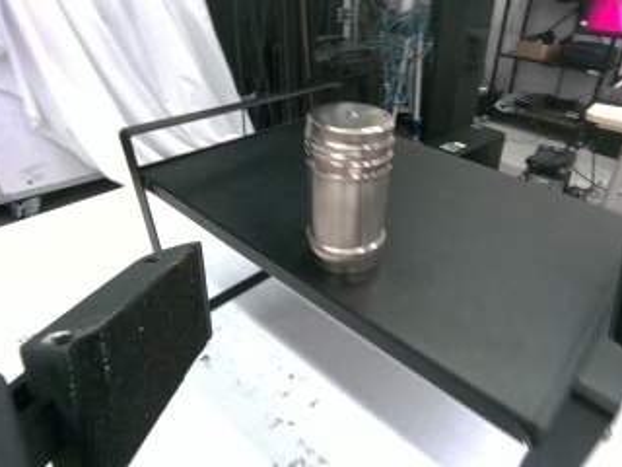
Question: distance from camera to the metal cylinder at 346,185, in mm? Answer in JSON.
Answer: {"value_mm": 193}

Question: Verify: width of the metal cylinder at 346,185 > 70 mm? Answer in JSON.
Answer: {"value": false}

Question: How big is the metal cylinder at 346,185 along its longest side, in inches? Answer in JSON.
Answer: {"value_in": 3.5}

